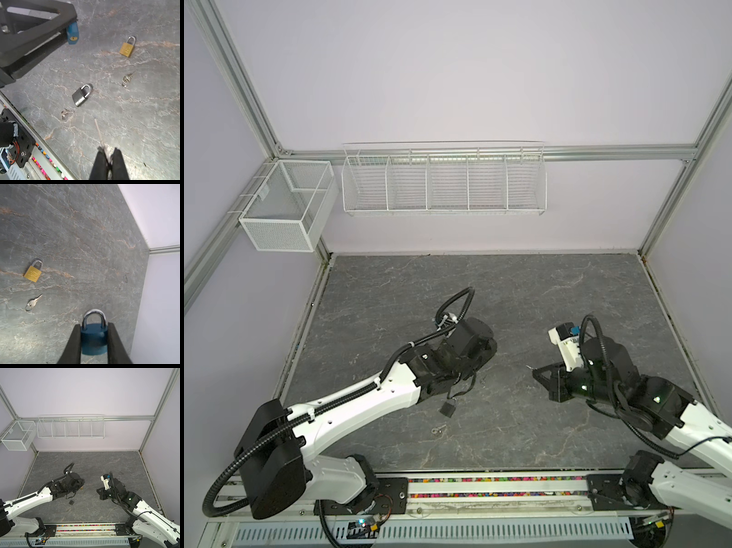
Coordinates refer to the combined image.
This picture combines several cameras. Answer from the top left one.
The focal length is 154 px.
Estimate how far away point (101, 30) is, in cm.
38.6
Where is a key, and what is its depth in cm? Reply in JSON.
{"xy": [65, 113], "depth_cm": 36.7}
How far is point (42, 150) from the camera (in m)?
0.385
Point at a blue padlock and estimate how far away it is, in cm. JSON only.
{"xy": [72, 34], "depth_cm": 15.9}
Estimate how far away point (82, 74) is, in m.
0.379
